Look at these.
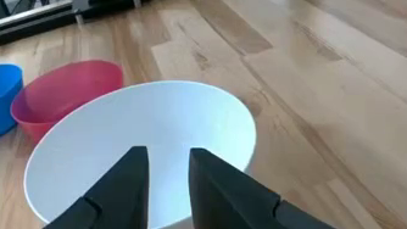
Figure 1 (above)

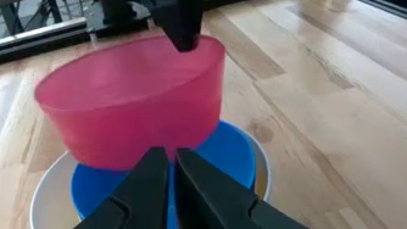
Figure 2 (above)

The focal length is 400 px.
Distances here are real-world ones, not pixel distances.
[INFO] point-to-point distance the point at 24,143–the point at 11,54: 375 millimetres
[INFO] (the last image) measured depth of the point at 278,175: 338 millimetres
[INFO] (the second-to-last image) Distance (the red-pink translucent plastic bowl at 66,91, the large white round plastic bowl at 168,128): 187 millimetres
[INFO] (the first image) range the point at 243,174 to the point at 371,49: 389 millimetres
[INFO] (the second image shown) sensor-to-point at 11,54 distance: 755 millimetres
